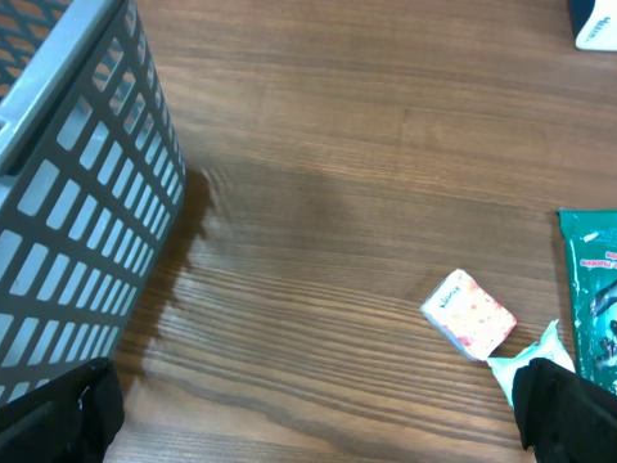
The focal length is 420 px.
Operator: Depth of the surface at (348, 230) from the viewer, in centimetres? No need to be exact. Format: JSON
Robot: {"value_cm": 44}
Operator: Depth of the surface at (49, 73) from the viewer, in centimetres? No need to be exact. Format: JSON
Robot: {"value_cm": 16}
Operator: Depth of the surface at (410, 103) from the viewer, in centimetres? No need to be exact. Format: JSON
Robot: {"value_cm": 49}
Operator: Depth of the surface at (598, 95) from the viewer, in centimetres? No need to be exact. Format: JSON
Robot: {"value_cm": 49}
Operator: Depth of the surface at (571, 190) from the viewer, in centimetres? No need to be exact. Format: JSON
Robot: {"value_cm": 46}
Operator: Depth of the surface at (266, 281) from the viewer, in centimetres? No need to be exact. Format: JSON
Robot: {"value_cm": 43}
